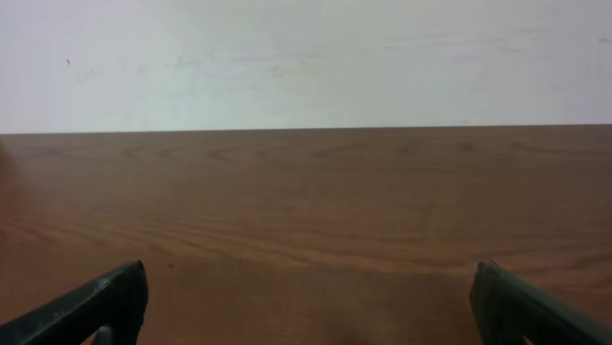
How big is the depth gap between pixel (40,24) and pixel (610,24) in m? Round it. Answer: Approximately 0.22 m
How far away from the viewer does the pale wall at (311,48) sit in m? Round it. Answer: Approximately 0.56 m
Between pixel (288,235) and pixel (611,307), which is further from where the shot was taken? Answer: Pixel (288,235)
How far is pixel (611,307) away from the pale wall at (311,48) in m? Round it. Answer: Approximately 0.49 m
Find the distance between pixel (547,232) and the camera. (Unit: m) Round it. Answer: Approximately 0.33 m
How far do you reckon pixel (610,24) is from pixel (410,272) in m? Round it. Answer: Approximately 0.46 m
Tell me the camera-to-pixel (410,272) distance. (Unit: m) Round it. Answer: Approximately 0.31 m
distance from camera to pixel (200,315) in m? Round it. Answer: Approximately 0.30 m
